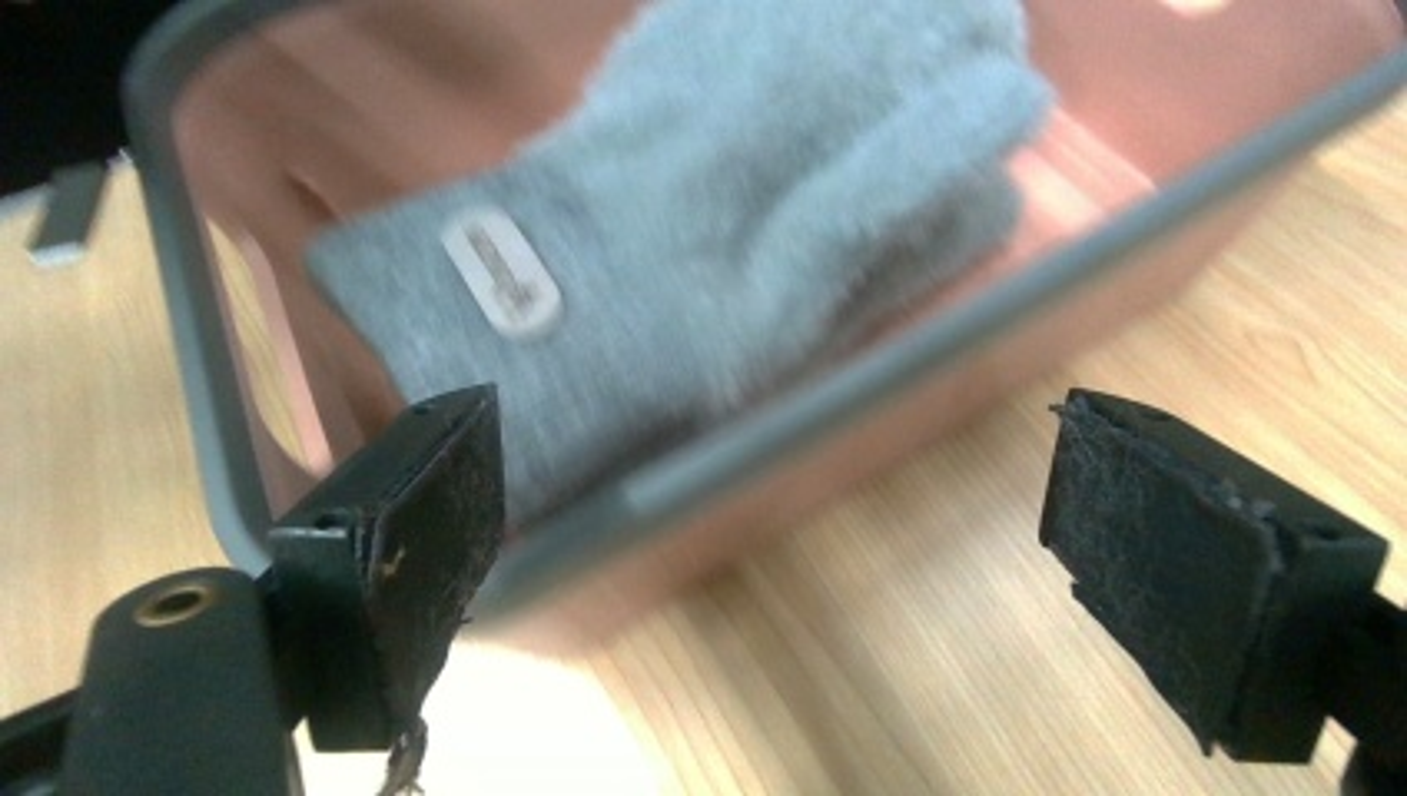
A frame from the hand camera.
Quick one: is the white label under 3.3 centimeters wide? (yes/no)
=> Yes.
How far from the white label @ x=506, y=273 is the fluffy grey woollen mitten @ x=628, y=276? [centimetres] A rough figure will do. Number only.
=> 3
